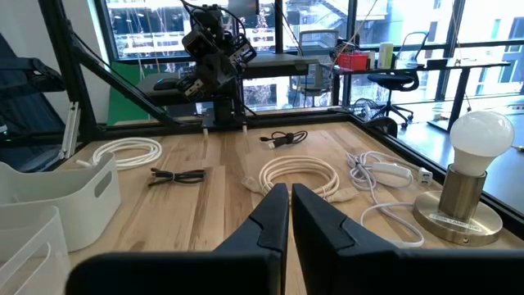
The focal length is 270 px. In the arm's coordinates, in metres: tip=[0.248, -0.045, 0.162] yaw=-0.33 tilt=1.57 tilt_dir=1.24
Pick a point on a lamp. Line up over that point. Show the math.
Lamp: at (457, 218)
Going straight down, the gripper lands: below the image
Error right in the image ≈ 0.228 m
Error up in the image ≈ 0.190 m
Image right, in the arm's axes = (cos(yaw), sin(yaw)) = (cos(-0.33), sin(-0.33)) = (0.946, -0.324)
Image up, in the arm's axes = (-sin(yaw), cos(yaw)) = (0.324, 0.946)
Move = error right * image right + error up * image up = 0.228 * (0.946, -0.324) + 0.190 * (0.324, 0.946) = (0.277, 0.106) m
Target = tip + move = (0.248, -0.045) + (0.277, 0.106) = (0.525, 0.061) m
Length of the move = sqrt(0.277^2 + 0.106^2) = 0.297 m
Lined up already (within 0.02 m)? 0.297 >= 0.02, so no
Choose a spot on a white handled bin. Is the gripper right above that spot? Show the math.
White handled bin: at (80, 191)
Going straight down, the gripper lands: below the image
Error right in the image ≈ -0.237 m
Error up in the image ≈ 0.181 m
Image right, in the arm's axes = (cos(yaw), sin(yaw)) = (cos(-0.33), sin(-0.33)) = (0.946, -0.324)
Image up, in the arm's axes = (-sin(yaw), cos(yaw)) = (0.324, 0.946)
Move = error right * image right + error up * image up = -0.237 * (0.946, -0.324) + 0.181 * (0.324, 0.946) = (-0.166, 0.248) m
Target = tip + move = (0.248, -0.045) + (-0.166, 0.248) = (0.082, 0.203) m
Length of the move = sqrt((-0.166)^2 + 0.248^2) = 0.298 m
Lined up (within 0.02 m)? 0.298 >= 0.02, so no
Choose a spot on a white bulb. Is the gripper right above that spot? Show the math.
White bulb: at (483, 131)
Going straight down, the gripper lands: below the image
Error right in the image ≈ 0.230 m
Error up in the image ≈ 0.187 m
Image right, in the arm's axes = (cos(yaw), sin(yaw)) = (cos(-0.33), sin(-0.33)) = (0.946, -0.324)
Image up, in the arm's axes = (-sin(yaw), cos(yaw)) = (0.324, 0.946)
Move = error right * image right + error up * image up = 0.230 * (0.946, -0.324) + 0.187 * (0.324, 0.946) = (0.278, 0.102) m
Target = tip + move = (0.248, -0.045) + (0.278, 0.102) = (0.526, 0.057) m
Length of the move = sqrt(0.278^2 + 0.102^2) = 0.296 m
Lined up (within 0.02 m)? 0.296 >= 0.02, so no
